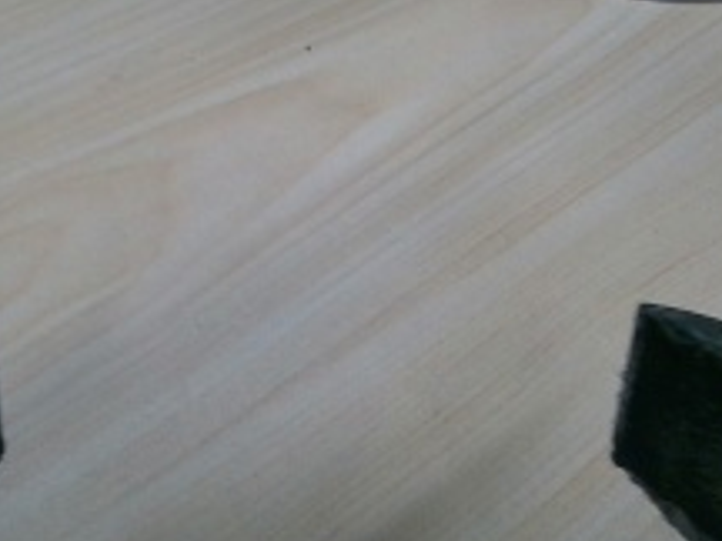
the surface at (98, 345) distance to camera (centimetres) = 14.4
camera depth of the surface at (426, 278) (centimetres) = 16.4
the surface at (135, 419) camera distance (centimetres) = 13.7
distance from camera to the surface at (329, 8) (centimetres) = 20.8
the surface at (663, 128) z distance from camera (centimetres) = 19.9
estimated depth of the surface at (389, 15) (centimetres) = 21.0
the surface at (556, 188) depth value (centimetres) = 18.3
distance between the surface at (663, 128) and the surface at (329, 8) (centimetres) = 9.4
